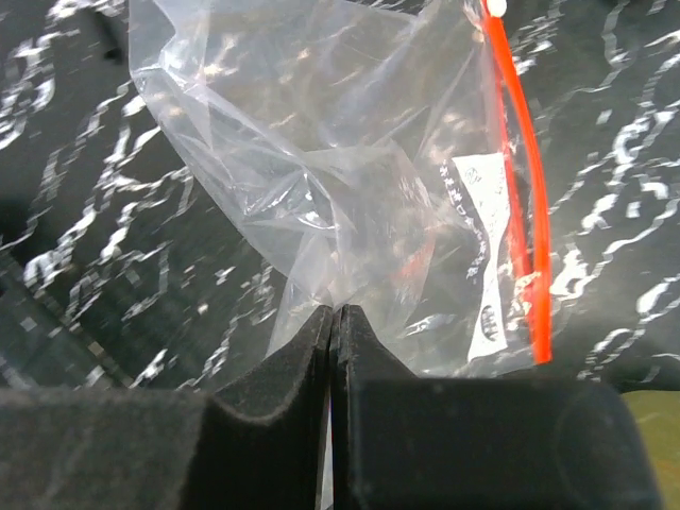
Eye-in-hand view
distance camera the orange-red zipper at (541,224)
Give it in millimeters.
Answer:
330 millimetres
the depth at the point at (413,22) (millimeters)?
Answer:
338 millimetres
quick q: the point at (68,85) under 500 millimetres from the cam? Return a boolean.
Answer:
true
In this photo, does the point at (135,250) lie less than 890 millimetres from the point the shot was taken from? Return a boolean.
Answer:
true
The point at (251,47) — depth (millimeters)?
Answer:
357 millimetres
Please report the distance between the lens and the point at (119,20). Give it in millimeters.
Answer:
389 millimetres
camera-to-point at (7,275) minus camera-to-point at (351,104) (millimeters)?
Answer:
66 millimetres
How far from the point at (135,250) is the point at (251,47) (millimeters)?
Answer:
191 millimetres
